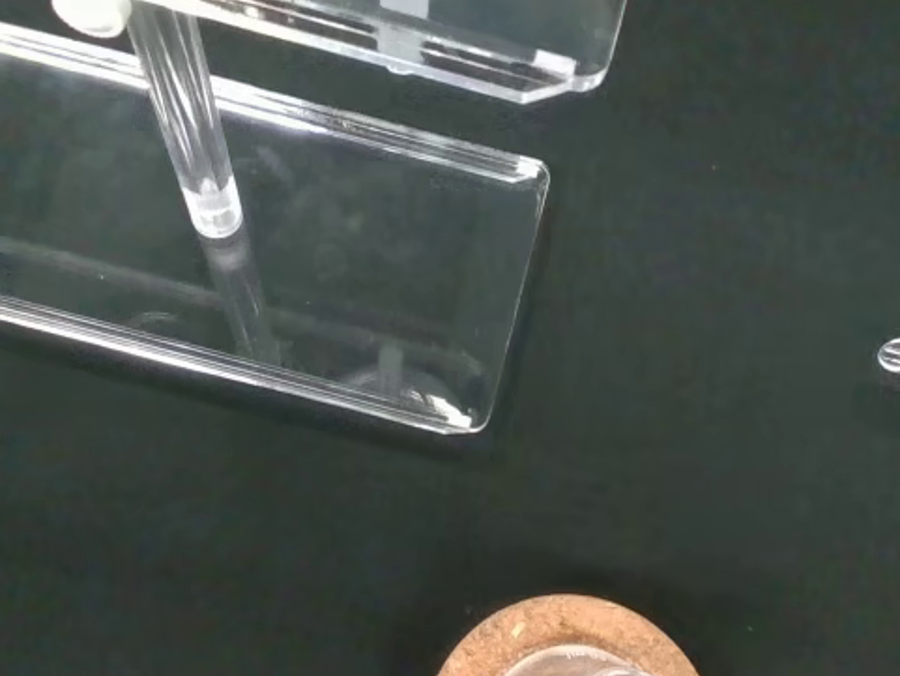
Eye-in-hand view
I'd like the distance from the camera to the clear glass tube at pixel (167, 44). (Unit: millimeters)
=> approx. 275 mm
